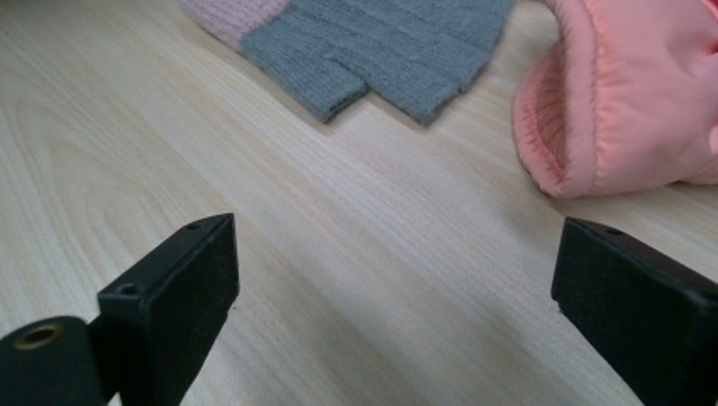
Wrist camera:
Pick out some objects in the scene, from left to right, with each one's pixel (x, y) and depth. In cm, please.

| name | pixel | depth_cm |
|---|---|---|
| gray knit glove | [419, 54] | 16.9 |
| pink padded mitten | [627, 97] | 10.4 |

